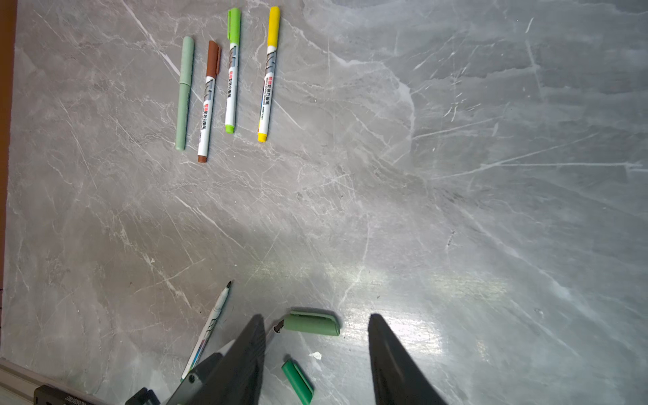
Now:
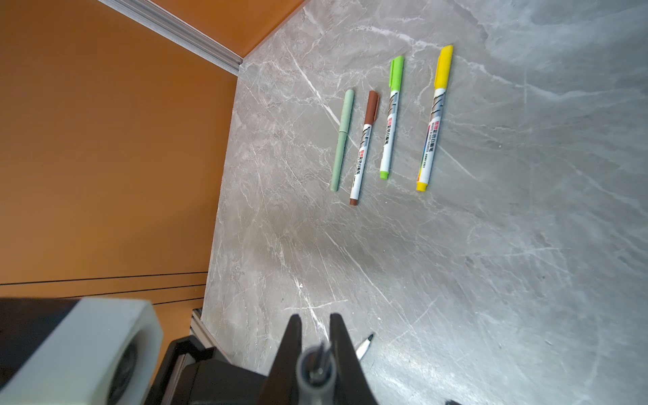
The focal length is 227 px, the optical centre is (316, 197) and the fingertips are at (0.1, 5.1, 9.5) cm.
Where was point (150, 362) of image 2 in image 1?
out of view
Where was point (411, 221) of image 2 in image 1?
[256, 170]
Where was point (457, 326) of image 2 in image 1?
[294, 249]
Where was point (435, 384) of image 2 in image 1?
[282, 301]
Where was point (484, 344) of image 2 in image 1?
[311, 256]
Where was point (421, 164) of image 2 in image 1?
[260, 116]
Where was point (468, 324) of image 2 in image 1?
[300, 245]
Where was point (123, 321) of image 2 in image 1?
out of view
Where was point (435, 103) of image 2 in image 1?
[268, 59]
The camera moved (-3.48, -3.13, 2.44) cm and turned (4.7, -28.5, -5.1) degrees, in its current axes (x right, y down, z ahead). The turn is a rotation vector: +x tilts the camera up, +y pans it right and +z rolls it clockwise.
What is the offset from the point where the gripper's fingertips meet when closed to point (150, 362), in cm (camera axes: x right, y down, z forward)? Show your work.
In image 1: out of view, so can't triangulate
Estimated depth ≈ 9.1 cm
Right of the camera ≈ -6.7 cm
Down from the camera ≈ 6.2 cm
From the fingertips = (right, down, depth) - fingertips = (-6.7, 6.2, 9.1) - (0.1, 5.1, 9.5) = (-6.8, 1.1, -0.4) cm
Would the fingertips close on that exact spot? no
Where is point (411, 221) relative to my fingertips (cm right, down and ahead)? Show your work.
In image 1: (256, 170)
Lens distortion: small
Without the rotation = (256, 170) rotated by (-4.7, 28.5, 5.1) degrees = (373, 189)
Shift in x = 373 - 411 = -38 px
Pixels from centre = 373 - 316 = 57 px
Depth = (focal length · move right - pixels from centre · move ahead) / shift = (227 · (-3.48) - 57 · 2.44) / (-38) = (-789.96 - 139.08) / (-38) = -929.04 / (-38) = 24.4 cm
Right of the camera ≈ 10.2 cm
Down from the camera ≈ 2.4 cm
From the fingertips = (right, down, depth) - fingertips = (10.2, 2.4, 24.4) - (0.1, 5.1, 9.5) = (10.1, -2.7, 14.9) cm
Would the fingertips close on that exact spot? no
